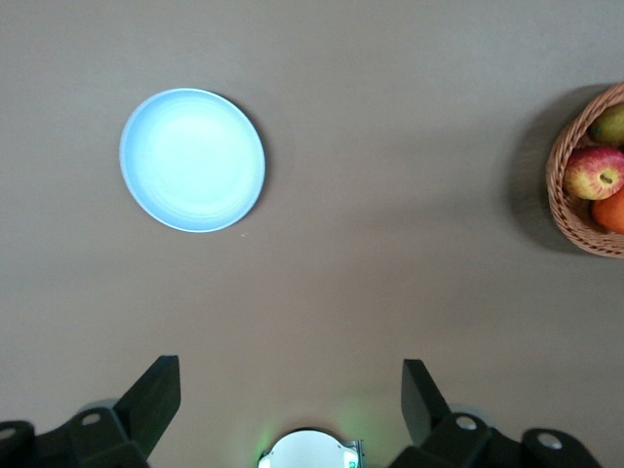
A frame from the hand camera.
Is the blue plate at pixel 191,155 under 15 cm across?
No.
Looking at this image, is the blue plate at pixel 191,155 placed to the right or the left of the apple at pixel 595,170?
Left.
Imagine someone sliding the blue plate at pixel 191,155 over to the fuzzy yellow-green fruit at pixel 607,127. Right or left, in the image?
Right.
